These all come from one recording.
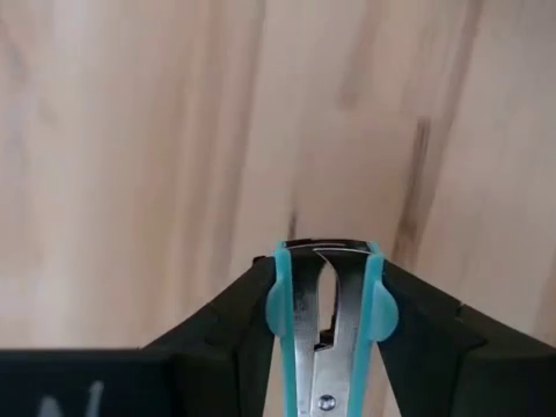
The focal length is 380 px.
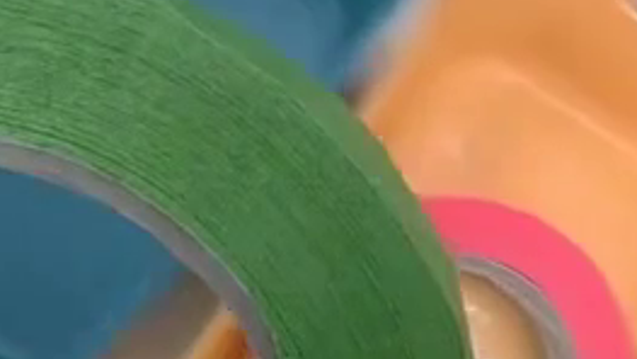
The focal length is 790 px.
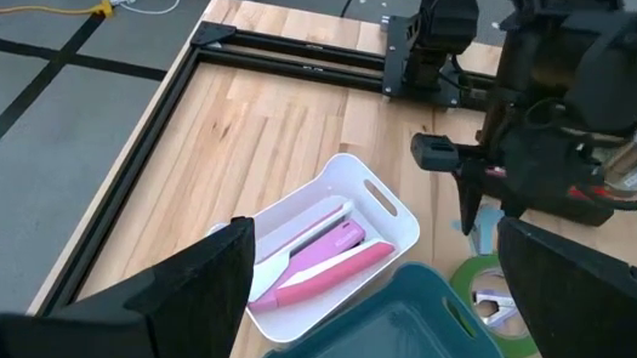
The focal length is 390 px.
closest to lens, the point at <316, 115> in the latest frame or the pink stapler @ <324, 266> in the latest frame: The pink stapler @ <324, 266> in the latest frame.
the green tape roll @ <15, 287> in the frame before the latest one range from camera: 27.0 centimetres.
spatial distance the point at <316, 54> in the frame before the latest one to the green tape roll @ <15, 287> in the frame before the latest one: 13.3 centimetres.
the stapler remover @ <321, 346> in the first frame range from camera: 9.8 centimetres.
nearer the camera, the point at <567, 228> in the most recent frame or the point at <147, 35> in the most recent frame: The point at <567, 228> in the most recent frame.
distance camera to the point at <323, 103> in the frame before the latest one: 8.8 centimetres.
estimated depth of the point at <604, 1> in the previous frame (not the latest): 22.8 centimetres.
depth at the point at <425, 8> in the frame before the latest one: 20.9 centimetres.
